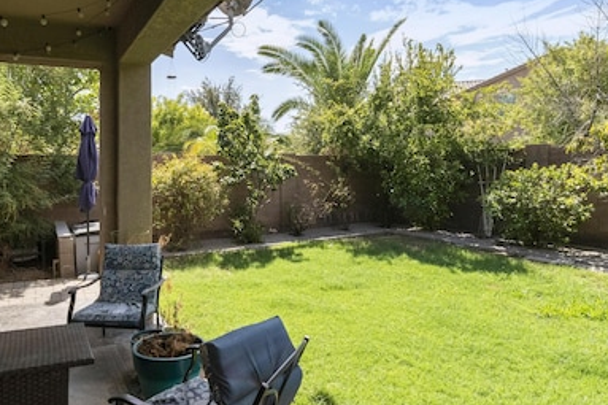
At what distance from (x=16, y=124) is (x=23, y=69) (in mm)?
3162

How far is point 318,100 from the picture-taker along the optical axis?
586 inches

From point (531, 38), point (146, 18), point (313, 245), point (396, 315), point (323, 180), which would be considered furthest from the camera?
point (531, 38)

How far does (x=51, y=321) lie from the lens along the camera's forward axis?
4.30 meters

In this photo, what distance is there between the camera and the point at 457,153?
10452mm

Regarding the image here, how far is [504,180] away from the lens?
376 inches

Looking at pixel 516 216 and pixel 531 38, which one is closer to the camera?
pixel 516 216

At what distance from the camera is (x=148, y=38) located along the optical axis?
4.38 metres

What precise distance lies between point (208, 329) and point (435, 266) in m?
4.45

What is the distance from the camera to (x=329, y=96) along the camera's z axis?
14047mm

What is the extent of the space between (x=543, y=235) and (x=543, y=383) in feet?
19.5

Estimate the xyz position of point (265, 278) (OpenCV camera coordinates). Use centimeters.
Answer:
(-60, 112, 638)

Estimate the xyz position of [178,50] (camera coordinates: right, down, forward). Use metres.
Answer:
(-1.90, -2.29, 6.26)

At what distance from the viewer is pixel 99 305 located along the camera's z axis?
12.9 feet

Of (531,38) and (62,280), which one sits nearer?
(62,280)

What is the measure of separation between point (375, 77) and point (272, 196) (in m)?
5.28

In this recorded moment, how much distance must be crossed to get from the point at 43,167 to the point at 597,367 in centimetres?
784

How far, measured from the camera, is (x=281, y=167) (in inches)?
373

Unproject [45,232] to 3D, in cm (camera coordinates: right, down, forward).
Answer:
(-448, 52, 685)

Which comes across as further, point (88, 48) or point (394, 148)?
point (394, 148)

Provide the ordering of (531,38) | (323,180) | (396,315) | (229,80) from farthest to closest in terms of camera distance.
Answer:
(229,80)
(531,38)
(323,180)
(396,315)

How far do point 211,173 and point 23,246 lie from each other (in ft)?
11.9

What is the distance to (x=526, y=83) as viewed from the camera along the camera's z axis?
16626 millimetres
